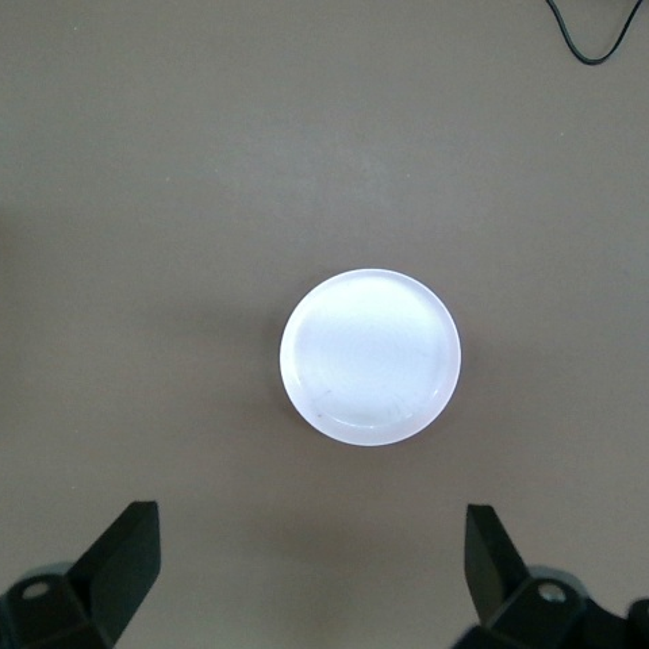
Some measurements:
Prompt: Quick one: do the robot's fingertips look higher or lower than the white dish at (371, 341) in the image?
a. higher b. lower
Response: b

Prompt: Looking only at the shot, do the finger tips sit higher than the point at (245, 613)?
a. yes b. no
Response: a

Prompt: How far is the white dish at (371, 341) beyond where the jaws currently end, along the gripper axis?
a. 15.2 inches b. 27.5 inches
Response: a

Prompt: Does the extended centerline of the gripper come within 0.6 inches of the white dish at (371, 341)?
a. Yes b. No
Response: b

